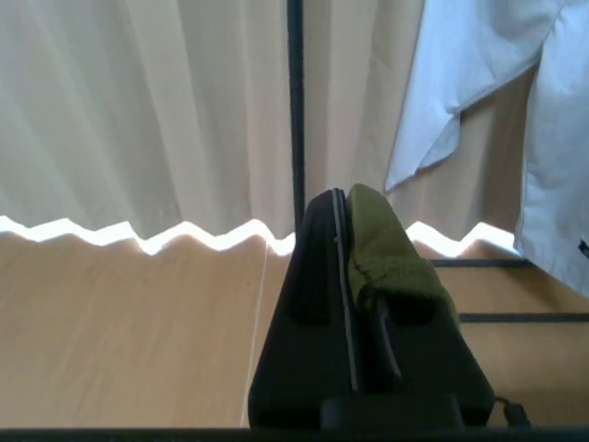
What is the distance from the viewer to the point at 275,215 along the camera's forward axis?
1.035m

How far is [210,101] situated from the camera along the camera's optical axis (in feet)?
2.748

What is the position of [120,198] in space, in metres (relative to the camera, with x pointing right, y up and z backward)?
(-0.431, 0.058, -1.028)

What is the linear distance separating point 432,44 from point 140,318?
84.2cm

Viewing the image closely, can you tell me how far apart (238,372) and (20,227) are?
2.576 ft

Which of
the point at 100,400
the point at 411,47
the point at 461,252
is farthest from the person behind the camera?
the point at 461,252

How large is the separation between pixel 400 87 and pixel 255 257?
0.561 m

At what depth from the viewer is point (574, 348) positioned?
82.0 cm

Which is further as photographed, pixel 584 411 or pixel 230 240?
pixel 230 240

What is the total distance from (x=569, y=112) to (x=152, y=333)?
90.5 cm

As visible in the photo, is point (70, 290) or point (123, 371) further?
point (70, 290)

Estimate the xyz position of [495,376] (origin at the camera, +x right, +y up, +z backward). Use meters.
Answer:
(0.409, -0.316, -0.794)

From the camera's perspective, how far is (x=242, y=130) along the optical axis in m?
0.908

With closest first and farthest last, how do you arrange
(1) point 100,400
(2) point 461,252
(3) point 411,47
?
(3) point 411,47, (1) point 100,400, (2) point 461,252

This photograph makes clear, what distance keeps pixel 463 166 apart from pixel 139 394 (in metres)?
0.839

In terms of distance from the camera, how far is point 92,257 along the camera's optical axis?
43.67 inches

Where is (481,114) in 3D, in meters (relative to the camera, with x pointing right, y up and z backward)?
(0.381, 0.216, -0.795)

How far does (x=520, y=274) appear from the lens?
0.972 metres

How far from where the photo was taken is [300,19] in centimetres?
55.7

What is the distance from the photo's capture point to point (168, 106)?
2.894 feet

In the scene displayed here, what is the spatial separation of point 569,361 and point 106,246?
1164 mm

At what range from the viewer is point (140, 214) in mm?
1061

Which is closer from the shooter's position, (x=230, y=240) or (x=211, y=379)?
(x=211, y=379)
